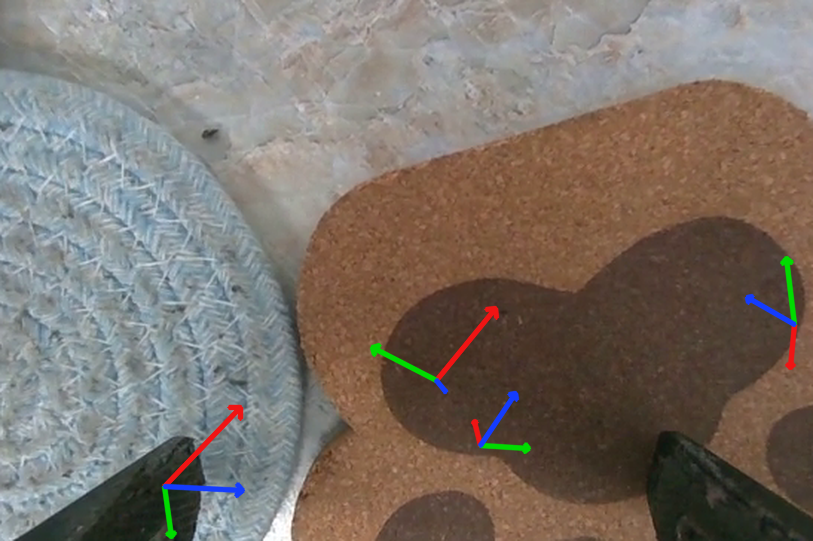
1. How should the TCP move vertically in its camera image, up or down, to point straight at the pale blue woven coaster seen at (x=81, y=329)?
Up.
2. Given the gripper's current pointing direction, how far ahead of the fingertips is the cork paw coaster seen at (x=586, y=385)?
Around 1.0 centimeters.
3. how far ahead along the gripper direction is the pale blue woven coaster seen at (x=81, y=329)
Around 1.9 centimeters.
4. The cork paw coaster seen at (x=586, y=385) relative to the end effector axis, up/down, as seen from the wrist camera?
0.8 centimeters up.
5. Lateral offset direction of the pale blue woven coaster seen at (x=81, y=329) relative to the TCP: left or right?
Left.
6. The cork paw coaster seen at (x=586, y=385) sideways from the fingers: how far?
2.8 centimeters right.
